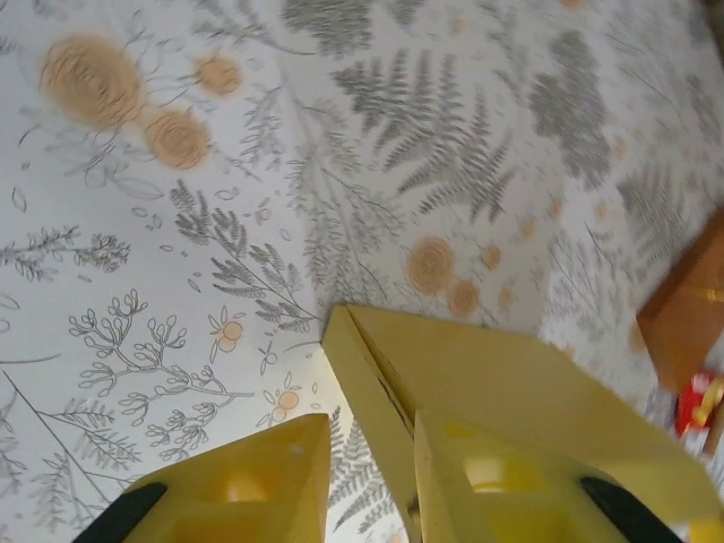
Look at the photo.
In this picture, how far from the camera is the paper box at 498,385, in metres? Roughly 0.250 m
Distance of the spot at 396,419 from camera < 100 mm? No
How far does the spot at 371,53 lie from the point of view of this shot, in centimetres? Roughly 26.2 cm
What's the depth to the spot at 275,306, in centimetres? Roughly 25.7 cm
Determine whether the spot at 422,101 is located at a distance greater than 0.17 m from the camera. Yes
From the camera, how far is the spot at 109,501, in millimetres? Roughly 229 mm
